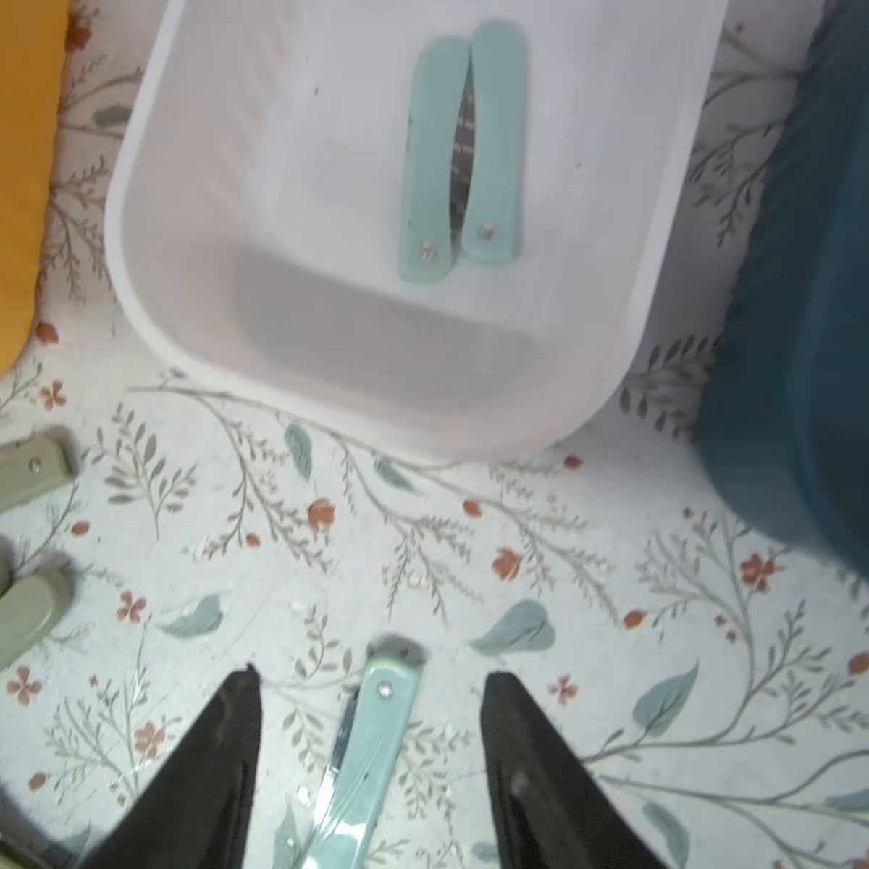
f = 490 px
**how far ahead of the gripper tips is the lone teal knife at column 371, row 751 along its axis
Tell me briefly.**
Approximately 5.8 centimetres.

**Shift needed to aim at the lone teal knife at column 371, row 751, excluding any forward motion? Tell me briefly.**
Move 0.1 centimetres to the left and 10.8 centimetres down.

